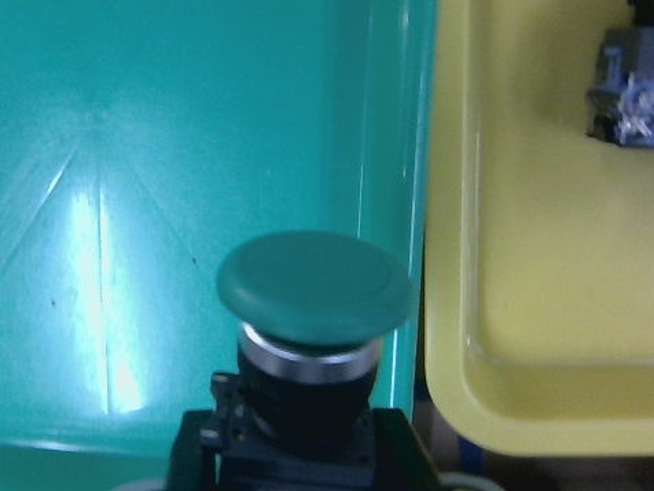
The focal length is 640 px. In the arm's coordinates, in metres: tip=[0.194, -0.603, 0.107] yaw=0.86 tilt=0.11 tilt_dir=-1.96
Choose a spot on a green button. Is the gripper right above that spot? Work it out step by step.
Green button: pixel (315, 288)
Going straight down, the gripper lands at: (291, 447)
Gap right in the image: about 0.005 m
Gap up in the image: about 0.046 m
Image right, in the arm's axes = (cos(yaw), sin(yaw)) = (cos(0.86), sin(0.86)) = (0.652, 0.758)
Image up, in the arm's axes = (-sin(yaw), cos(yaw)) = (-0.758, 0.652)
Move = gap right * image right + gap up * image up = 0.005 * (0.652, 0.758) + 0.046 * (-0.758, 0.652) = (-0.032, 0.034) m
New position = tip + move = (0.194, -0.603) + (-0.032, 0.034) = (0.162, -0.569) m
Distance to move = sqrt((-0.032)^2 + 0.034^2) = 0.047 m
Lined up (within 0.02 m)? 0.047 >= 0.02, so no
